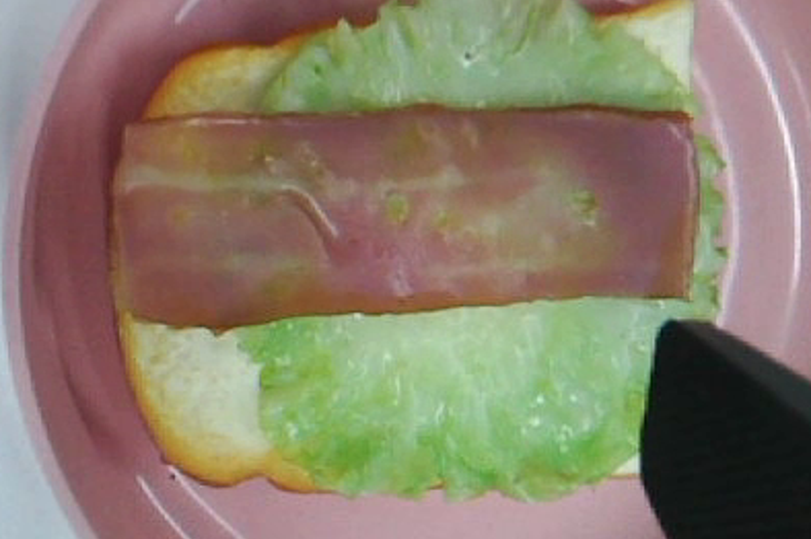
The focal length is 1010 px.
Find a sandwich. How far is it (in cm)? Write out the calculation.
Pixel: (410, 237)
Opposite edges: (112, 234), (719, 234)
Span in the image = 719 - 112 = 607 px
Real span ~ 13.6 cm
Depth = focal length * real span / span in the image = 1010 * 13.6 / 607 = 22.6 cm
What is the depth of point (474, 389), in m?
0.223
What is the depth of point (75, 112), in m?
0.214
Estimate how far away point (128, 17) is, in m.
0.215
